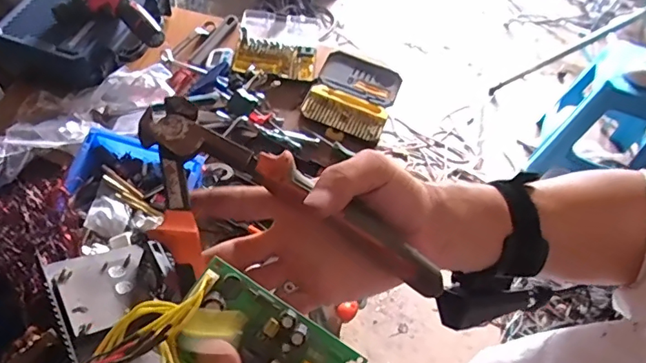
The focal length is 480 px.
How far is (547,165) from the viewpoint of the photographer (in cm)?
208.1

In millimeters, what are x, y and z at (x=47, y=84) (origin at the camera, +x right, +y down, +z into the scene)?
(-602, -211, 1036)

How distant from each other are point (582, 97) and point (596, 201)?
2.150m

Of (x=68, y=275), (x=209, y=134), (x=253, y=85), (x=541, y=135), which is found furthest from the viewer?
(x=541, y=135)

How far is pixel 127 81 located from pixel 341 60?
49.5 centimetres

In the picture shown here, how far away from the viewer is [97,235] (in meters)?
0.797

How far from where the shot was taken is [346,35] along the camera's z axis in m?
2.519

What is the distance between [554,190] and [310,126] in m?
0.752

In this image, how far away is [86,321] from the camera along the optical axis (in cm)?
61.3

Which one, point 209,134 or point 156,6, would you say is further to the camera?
point 156,6

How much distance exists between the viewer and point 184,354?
0.192 m

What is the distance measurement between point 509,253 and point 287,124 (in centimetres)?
77.9

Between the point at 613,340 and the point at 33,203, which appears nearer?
the point at 613,340

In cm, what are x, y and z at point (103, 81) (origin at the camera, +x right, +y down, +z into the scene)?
(-46.1, -21.0, 100.2)

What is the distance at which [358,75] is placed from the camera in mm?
1161

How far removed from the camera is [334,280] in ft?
0.996

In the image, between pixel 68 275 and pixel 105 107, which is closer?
pixel 68 275

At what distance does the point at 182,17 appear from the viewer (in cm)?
121.8

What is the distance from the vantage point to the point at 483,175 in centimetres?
207.9

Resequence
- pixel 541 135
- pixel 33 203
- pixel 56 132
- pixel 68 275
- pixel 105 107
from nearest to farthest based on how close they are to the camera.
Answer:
pixel 68 275, pixel 33 203, pixel 56 132, pixel 105 107, pixel 541 135

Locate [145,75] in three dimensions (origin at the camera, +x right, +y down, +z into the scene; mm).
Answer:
(-384, -228, 1035)

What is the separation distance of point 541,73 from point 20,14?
2301 millimetres

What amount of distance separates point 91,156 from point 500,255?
2.449 ft
